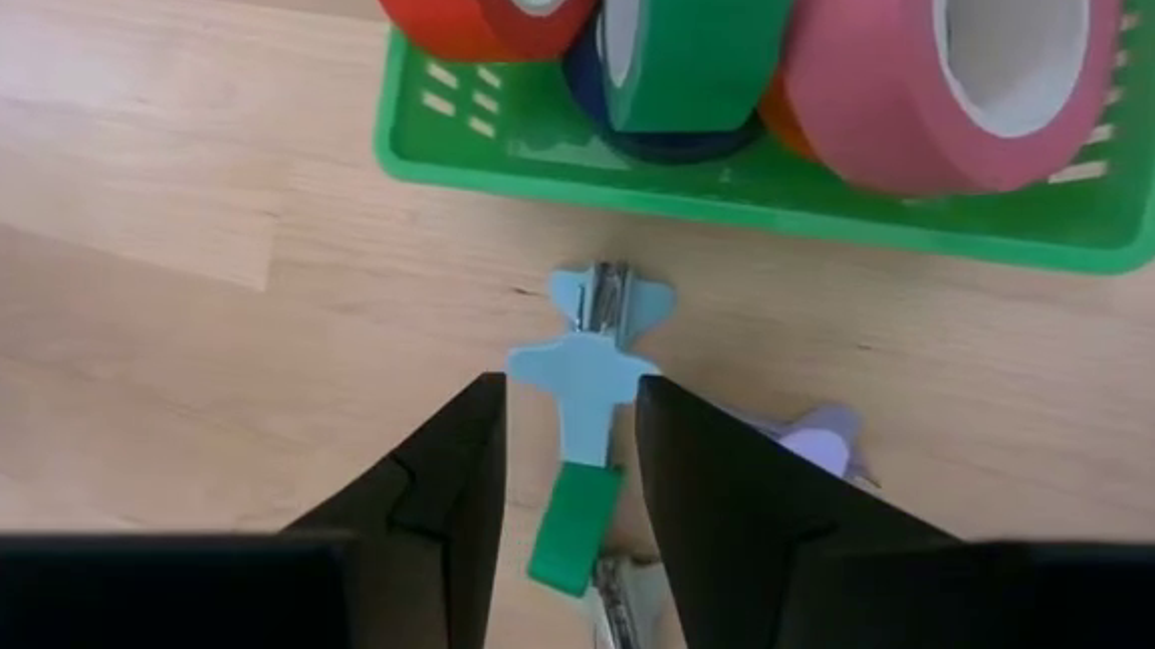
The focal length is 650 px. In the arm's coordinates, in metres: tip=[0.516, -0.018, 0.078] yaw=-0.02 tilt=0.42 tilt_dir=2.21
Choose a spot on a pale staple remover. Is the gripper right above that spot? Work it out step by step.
Pale staple remover: pixel (593, 352)
Going straight down, the gripper lands at: (613, 371)
Error right in the picture ≈ -0.004 m
Error up in the picture ≈ 0.004 m
Picture right, in the arm's axes = (cos(yaw), sin(yaw)) = (cos(-0.02), sin(-0.02)) = (1.000, -0.020)
Picture up, in the arm's axes = (-sin(yaw), cos(yaw)) = (0.020, 1.000)
Move = error right × picture right + error up × picture up = -0.004 × (1.000, -0.020) + 0.004 × (0.020, 1.000) = (-0.004, 0.004) m
Target = tip + move = (0.516, -0.018) + (-0.004, 0.004) = (0.512, -0.014) m
Distance to move = √((-0.004)² + 0.004²) = 0.006 m
Lined up (within 0.02 m)? 0.006 < 0.02, so yes
